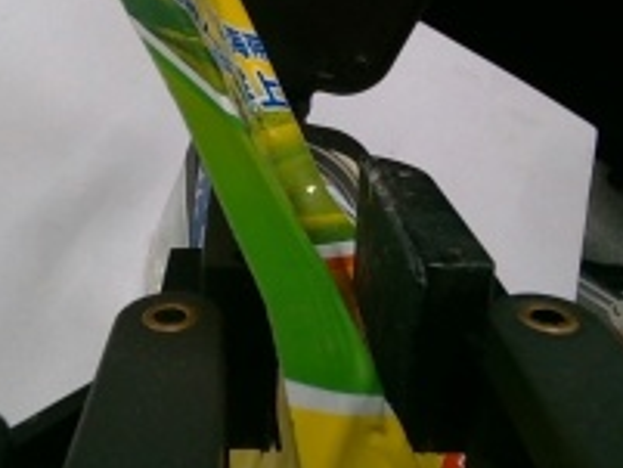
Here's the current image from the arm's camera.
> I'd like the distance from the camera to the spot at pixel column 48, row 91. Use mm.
327 mm
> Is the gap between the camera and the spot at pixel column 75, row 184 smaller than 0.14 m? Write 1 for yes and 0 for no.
0
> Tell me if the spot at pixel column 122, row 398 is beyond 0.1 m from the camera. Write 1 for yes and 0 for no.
0
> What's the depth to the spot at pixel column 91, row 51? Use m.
0.353 m
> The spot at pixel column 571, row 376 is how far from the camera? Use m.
0.069 m
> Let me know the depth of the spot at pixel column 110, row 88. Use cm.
34.4 cm
